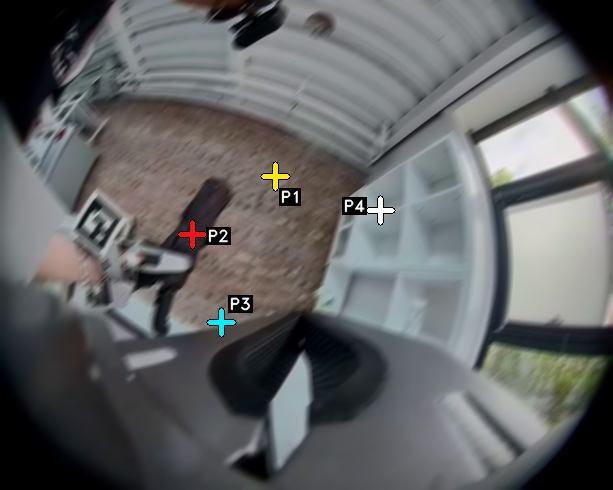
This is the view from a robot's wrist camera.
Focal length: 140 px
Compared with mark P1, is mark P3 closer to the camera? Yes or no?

Yes

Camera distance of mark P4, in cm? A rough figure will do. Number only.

104

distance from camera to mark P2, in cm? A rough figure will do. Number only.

22

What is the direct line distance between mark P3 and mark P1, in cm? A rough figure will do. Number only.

133

